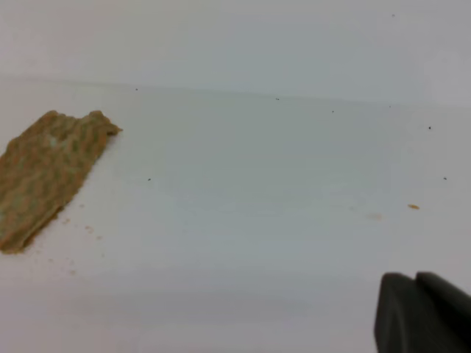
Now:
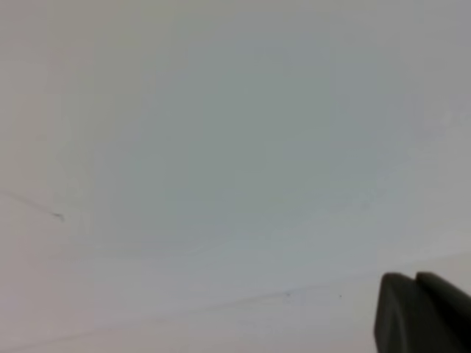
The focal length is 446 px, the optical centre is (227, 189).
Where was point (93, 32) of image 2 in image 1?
out of view
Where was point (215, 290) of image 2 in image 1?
[218, 43]
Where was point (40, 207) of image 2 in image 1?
out of view
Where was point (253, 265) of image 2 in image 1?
[267, 24]
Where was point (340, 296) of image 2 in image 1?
[348, 88]
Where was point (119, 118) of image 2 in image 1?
out of view
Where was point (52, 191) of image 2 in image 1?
out of view
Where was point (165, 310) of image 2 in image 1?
[157, 51]
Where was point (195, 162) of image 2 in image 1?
out of view
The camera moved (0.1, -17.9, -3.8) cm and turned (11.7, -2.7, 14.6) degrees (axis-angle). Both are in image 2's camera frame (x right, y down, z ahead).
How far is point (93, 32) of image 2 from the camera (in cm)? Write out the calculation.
In image 1: out of view, so can't triangulate
Depth by eye ~ 39.5 cm
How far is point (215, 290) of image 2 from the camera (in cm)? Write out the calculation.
In image 1: (218, 43)
Lens distortion: small
Without the rotation = (218, 43) rotated by (-11.7, 2.7, -14.6) degrees = (215, 142)
Shift in y = 142 - 290 = -148 px
Pixels from centre = 142 - 189 = -47 px
Depth = (focal length * move down - pixels from centre * move ahead) / shift = (446 * (-17.9) - (-47) * (-3.8)) / (-148) = (-7983.4 - 178.6) / (-148) = -8162 / (-148) = 55.1 cm
